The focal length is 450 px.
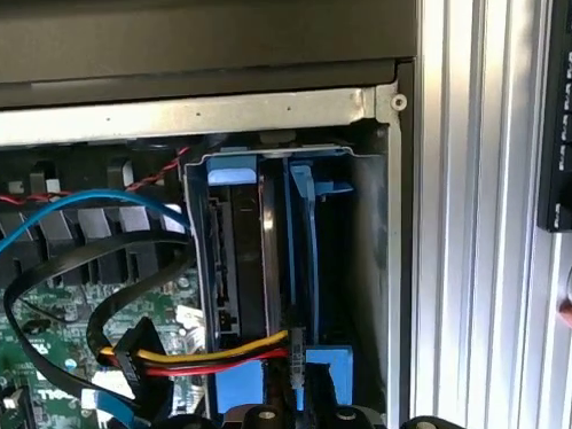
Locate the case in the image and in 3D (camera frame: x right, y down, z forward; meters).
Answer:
[145,30], at (-0.042, -0.055, 0.131)

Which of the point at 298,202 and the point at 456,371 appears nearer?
the point at 298,202

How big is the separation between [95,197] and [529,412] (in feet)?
1.190

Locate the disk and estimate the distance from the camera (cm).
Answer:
[248,259], 16.7 cm

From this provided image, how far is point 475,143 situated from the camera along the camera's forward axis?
12.44 inches

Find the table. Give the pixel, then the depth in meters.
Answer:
(465, 212), 0.327 meters

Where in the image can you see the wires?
(239, 352)

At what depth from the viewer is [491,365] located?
35.4cm

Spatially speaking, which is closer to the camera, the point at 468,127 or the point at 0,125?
the point at 0,125

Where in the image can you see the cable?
[21,227]

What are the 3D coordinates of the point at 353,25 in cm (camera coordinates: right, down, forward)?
(2.0, -5.5, 13.2)

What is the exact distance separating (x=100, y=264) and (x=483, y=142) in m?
0.258

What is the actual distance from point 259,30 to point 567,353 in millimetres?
352

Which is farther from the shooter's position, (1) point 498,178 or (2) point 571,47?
(1) point 498,178

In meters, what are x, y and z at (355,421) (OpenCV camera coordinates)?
(0.016, 0.047, 0.103)

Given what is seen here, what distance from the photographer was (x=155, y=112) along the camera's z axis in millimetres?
136

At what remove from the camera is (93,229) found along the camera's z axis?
0.714ft

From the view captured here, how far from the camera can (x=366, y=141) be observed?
0.507ft

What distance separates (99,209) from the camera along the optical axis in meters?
0.211

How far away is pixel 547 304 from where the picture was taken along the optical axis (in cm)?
34.4

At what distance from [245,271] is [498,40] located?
0.244 m

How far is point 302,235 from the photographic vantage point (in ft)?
0.622
